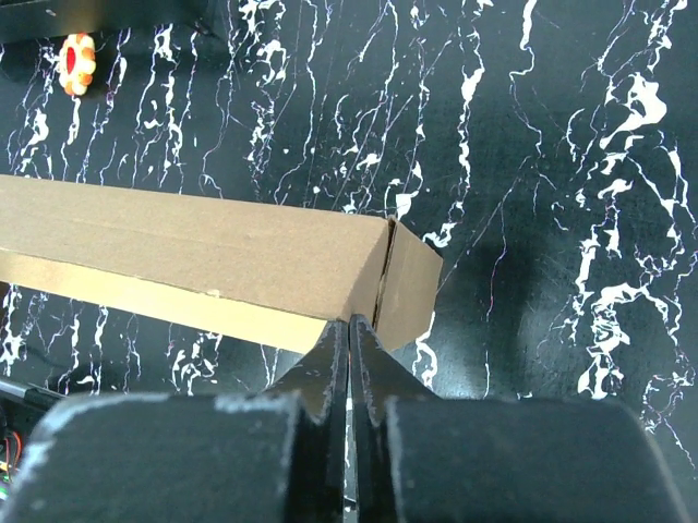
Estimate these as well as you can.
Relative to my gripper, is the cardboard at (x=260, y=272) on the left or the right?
left

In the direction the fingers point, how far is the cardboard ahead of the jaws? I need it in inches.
0.7 inches

